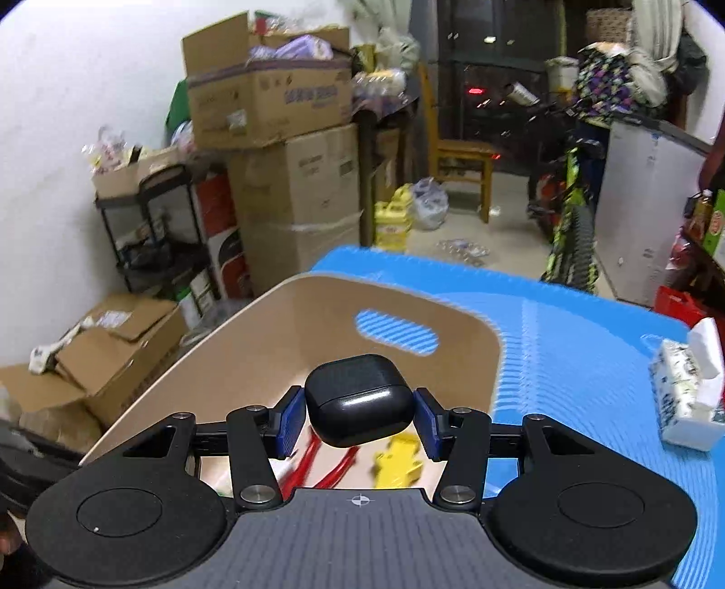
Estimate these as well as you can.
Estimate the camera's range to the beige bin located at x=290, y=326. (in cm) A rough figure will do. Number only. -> 33
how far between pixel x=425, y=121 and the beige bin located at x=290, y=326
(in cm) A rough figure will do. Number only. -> 185
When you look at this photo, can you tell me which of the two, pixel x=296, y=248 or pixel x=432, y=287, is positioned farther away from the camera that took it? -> pixel x=296, y=248
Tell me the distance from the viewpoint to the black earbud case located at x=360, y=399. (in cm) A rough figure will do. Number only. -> 12
